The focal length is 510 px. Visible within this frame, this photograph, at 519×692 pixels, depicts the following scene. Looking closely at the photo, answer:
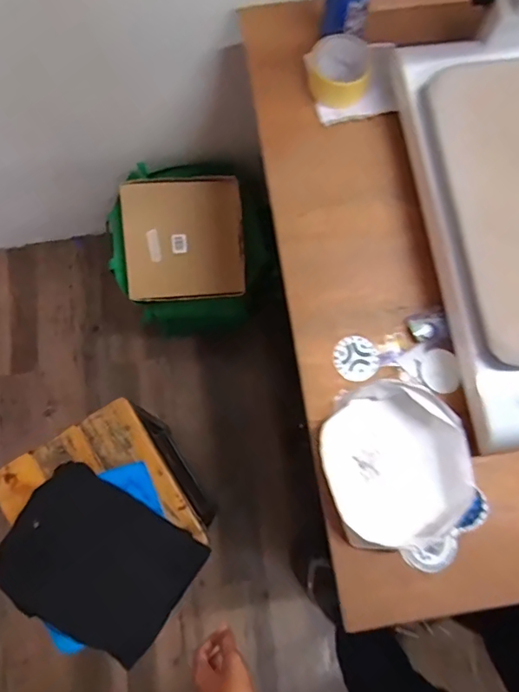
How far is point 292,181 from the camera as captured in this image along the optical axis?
0.730 m

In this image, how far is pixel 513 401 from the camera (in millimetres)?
587

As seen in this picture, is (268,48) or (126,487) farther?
(126,487)

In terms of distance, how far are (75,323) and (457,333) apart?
3.867 feet

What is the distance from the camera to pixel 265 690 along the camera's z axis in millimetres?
1276

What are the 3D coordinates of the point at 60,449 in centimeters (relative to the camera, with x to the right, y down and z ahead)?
(-34.1, 17.8, 87.1)

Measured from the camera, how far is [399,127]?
2.350ft

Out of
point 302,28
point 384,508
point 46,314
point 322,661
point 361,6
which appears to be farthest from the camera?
point 46,314

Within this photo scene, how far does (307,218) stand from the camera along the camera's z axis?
721mm

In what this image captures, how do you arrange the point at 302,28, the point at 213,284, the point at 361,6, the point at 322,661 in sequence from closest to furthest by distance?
the point at 361,6 < the point at 302,28 < the point at 213,284 < the point at 322,661

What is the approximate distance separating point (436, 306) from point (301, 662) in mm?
1065

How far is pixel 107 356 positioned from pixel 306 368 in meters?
0.919

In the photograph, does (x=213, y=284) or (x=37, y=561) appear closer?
(x=37, y=561)

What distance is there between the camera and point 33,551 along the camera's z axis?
78.1cm

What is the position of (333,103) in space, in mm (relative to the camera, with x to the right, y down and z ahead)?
(107, -348, 730)

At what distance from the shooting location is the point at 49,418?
140.8cm

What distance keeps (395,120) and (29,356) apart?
3.845 feet

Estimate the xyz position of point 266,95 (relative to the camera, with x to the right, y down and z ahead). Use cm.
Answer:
(1.1, -36.5, 74.1)

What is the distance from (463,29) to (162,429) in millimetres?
996

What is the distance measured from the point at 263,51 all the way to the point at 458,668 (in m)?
1.401

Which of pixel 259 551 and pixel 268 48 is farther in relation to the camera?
pixel 259 551

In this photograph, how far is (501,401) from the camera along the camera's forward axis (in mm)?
591

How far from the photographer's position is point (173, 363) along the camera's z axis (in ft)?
4.785
